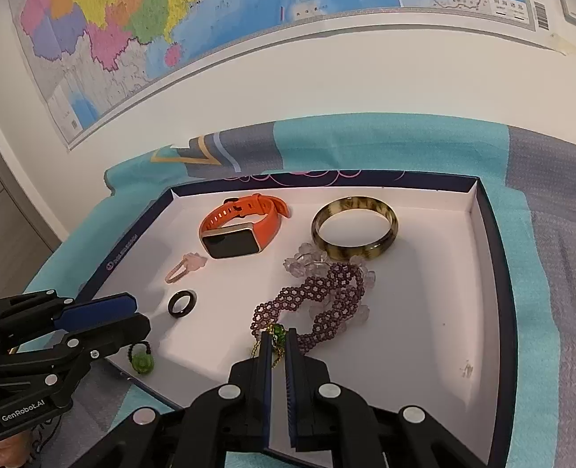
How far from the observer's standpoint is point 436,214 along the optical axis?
0.591 feet

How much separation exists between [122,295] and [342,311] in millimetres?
139

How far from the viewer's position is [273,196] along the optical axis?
23.7cm

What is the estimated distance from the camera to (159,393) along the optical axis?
5.17 inches

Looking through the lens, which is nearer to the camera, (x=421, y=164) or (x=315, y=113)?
(x=421, y=164)

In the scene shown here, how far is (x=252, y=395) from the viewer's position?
7.3 cm

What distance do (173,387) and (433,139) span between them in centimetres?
29.4

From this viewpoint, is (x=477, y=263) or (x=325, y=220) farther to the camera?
(x=325, y=220)

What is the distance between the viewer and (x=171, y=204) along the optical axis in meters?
0.283

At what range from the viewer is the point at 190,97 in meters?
0.327

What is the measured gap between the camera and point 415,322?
127mm

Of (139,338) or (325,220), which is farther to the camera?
(325,220)

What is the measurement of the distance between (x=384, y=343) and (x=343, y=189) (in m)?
0.124

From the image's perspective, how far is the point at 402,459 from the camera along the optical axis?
51mm

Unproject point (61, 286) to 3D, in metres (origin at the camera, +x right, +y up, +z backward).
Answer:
(-0.310, -0.059, -0.272)

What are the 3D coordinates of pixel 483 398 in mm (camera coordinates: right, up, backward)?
(91, -70, -83)

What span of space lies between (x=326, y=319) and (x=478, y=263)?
4.13 inches
